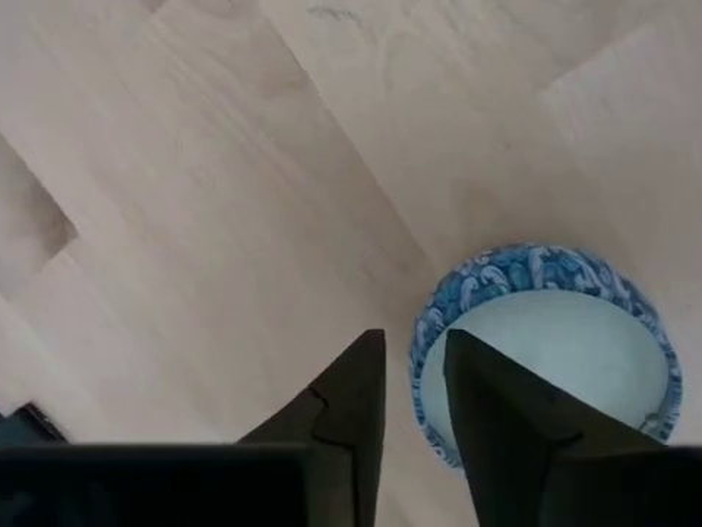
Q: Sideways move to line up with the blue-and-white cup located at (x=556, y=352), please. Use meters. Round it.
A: It comes to 0.03 m right.
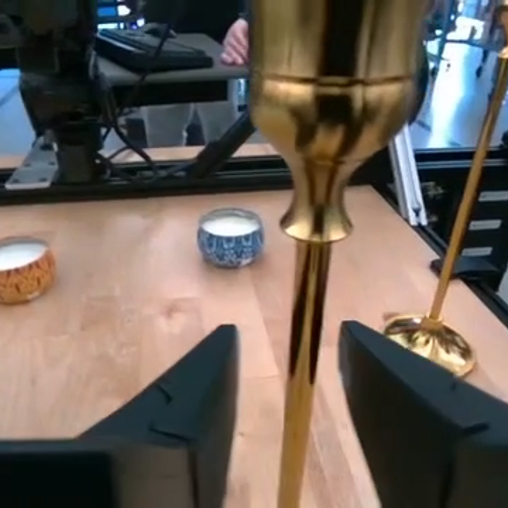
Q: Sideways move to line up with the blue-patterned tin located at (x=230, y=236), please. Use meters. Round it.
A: It comes to 0.02 m left.
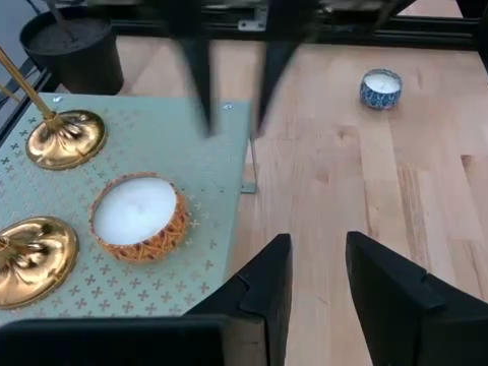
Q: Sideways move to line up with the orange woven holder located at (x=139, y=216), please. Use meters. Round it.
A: It comes to 0.11 m left.
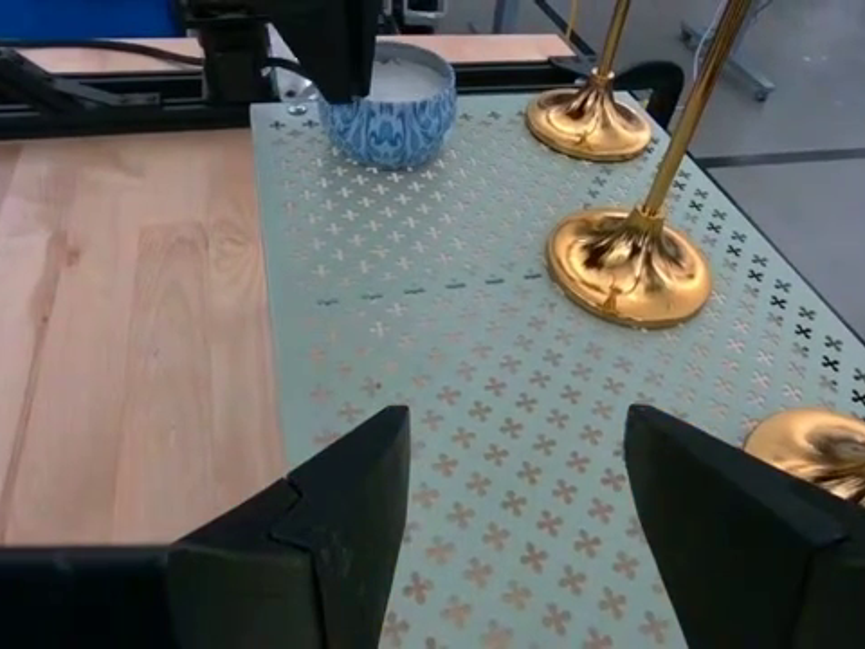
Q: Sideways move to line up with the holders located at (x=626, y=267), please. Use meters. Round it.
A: It comes to 0.05 m right.
